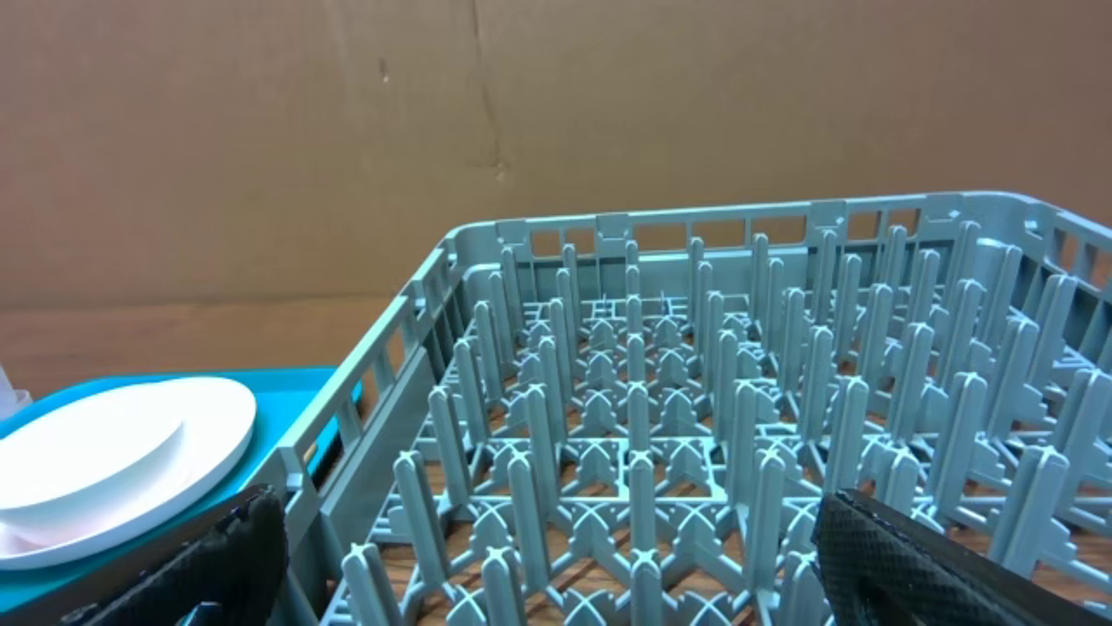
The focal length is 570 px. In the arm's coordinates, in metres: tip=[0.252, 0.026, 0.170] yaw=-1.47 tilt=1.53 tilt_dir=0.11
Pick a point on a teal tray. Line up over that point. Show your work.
Teal tray: at (284, 388)
Spot straight below the gripper: below the image
Error right in the image ≈ -0.248 m
Error up in the image ≈ 0.325 m
Image right, in the arm's axes = (cos(yaw), sin(yaw)) = (cos(-1.47), sin(-1.47)) = (0.101, -0.995)
Image up, in the arm's axes = (-sin(yaw), cos(yaw)) = (0.995, 0.101)
Move = error right × image right + error up × image up = -0.248 × (0.101, -0.995) + 0.325 × (0.995, 0.101) = (0.298, 0.280) m
Target = tip + move = (0.252, 0.026) + (0.298, 0.280) = (0.550, 0.306) m
Length of the move = √(0.298² + 0.280²) = 0.409 m
Lined up before the move (within 0.02 m)? 0.409 ≥ 0.02, so no
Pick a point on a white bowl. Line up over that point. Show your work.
White bowl: at (91, 452)
Spot straight below the gripper: below the image
Error right in the image ≈ -0.302 m
Error up in the image ≈ 0.197 m
Image right, in the arm's axes = (cos(yaw), sin(yaw)) = (cos(-1.47), sin(-1.47)) = (0.101, -0.995)
Image up, in the arm's axes = (-sin(yaw), cos(yaw)) = (0.995, 0.101)
Move = error right × image right + error up × image up = -0.302 × (0.101, -0.995) + 0.197 × (0.995, 0.101) = (0.166, 0.320) m
Target = tip + move = (0.252, 0.026) + (0.166, 0.320) = (0.418, 0.346) m
Length of the move = √(0.166² + 0.320²) = 0.360 m
Lined up before the move (within 0.02 m)? 0.360 ≥ 0.02, so no
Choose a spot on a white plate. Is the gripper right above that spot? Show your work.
White plate: at (214, 400)
Spot straight below the gripper: below the image
Error right in the image ≈ -0.275 m
Error up in the image ≈ 0.277 m
Image right, in the arm's axes = (cos(yaw), sin(yaw)) = (cos(-1.47), sin(-1.47)) = (0.101, -0.995)
Image up, in the arm's axes = (-sin(yaw), cos(yaw)) = (0.995, 0.101)
Move = error right × image right + error up × image up = -0.275 × (0.101, -0.995) + 0.277 × (0.995, 0.101) = (0.248, 0.302) m
Target = tip + move = (0.252, 0.026) + (0.248, 0.302) = (0.500, 0.328) m
Length of the move = √(0.248² + 0.302²) = 0.391 m
Lined up (within 0.02 m)? 0.391 ≥ 0.02, so no
